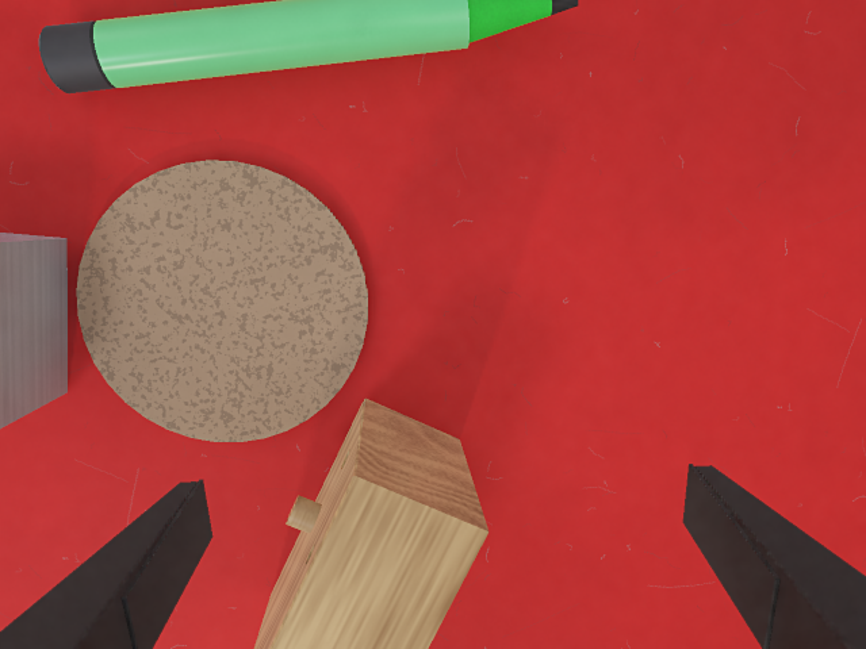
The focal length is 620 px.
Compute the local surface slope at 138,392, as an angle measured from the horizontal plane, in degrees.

0

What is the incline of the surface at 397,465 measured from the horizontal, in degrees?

90

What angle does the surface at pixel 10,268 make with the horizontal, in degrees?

90

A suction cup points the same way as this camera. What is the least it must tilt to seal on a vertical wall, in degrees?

79

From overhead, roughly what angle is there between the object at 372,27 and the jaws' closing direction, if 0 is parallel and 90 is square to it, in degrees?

5

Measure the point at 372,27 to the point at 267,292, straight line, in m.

0.081

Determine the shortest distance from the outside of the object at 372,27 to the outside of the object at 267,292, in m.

0.022

